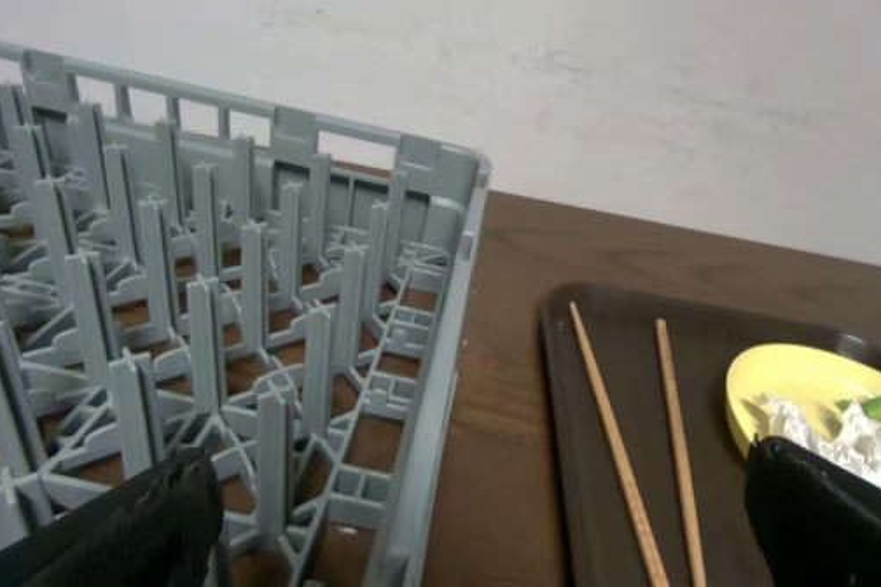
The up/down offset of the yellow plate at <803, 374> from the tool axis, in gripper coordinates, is 18.0 centimetres down.
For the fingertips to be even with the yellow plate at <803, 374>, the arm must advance 27.4 centimetres.
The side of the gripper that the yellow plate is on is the right.
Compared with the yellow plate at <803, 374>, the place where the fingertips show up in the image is lower.
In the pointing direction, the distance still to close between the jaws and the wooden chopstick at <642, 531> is 12.6 centimetres.
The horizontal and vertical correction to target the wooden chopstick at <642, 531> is 8.5 centimetres right and 16.9 centimetres down.
